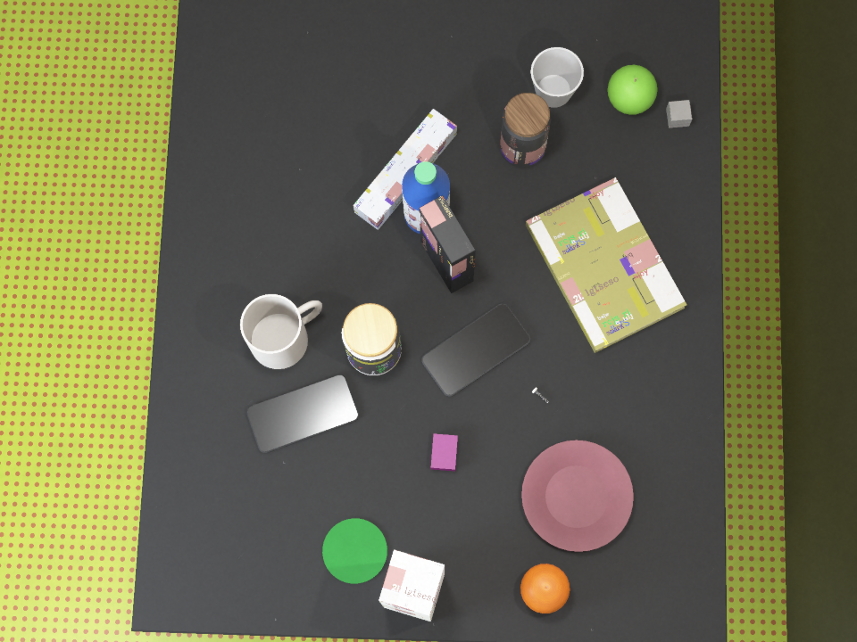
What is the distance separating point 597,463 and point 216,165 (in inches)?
29.13

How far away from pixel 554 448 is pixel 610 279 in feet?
0.883

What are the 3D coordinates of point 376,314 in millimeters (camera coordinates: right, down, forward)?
(-74, -9, 2187)

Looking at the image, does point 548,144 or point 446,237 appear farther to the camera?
point 548,144

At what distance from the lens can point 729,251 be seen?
3178 millimetres

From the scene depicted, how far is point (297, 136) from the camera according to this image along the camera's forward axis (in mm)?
2393

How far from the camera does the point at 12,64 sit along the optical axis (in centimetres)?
328.8

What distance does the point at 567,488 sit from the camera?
2.259m

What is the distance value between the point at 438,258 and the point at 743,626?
3.860ft

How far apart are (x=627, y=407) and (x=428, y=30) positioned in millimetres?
671

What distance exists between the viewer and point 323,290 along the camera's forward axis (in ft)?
7.663

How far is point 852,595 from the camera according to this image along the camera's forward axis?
99.23 inches

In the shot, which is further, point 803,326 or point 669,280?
point 803,326

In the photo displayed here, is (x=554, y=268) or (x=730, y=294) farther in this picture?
(x=730, y=294)

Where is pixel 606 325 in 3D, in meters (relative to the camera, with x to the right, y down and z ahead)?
(0.265, 0.006, 2.298)

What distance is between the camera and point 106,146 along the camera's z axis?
3.244 m

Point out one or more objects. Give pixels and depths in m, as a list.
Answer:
- block (444,452): 2.258 m
- phone (476,349): 2.304 m

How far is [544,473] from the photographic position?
225.9cm
